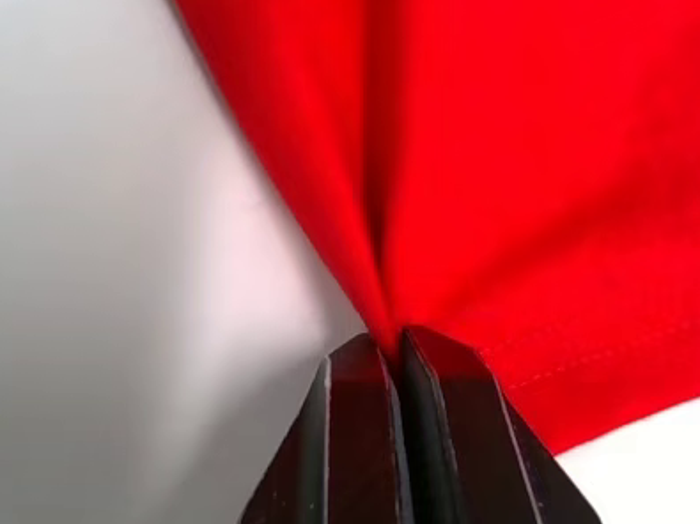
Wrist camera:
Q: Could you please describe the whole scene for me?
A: A bright red piece of cloth with a stitched hem lies over a plain white or pale grey surface. A dark, shiny gripper reaches in from the bottom of the photo, with its tips at a gathered fold of the cloth.
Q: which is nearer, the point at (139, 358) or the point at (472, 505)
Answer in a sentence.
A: In the comparison between the point at (139, 358) and the point at (472, 505), the closer to the camera is the point at (472, 505).
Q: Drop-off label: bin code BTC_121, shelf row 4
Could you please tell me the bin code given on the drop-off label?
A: BTC_121
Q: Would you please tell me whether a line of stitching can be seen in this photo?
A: Yes, a line of stitching can be seen along the edge of the red material.
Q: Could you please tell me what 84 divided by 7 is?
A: 84 divided by 7 is 12.
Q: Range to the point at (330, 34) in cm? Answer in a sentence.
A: The camera sees the point at (330, 34) at a depth of 9.7 cm.
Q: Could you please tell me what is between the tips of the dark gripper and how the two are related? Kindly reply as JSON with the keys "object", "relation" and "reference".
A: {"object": "red cloth", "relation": "between", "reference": "gripper tips"}
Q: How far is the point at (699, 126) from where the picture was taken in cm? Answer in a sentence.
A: The range from the camera to the point at (699, 126) is 11.3 cm.
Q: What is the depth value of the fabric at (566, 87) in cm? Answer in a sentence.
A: In camera coordinates, the fabric at (566, 87) has a depth of 10.8 cm.
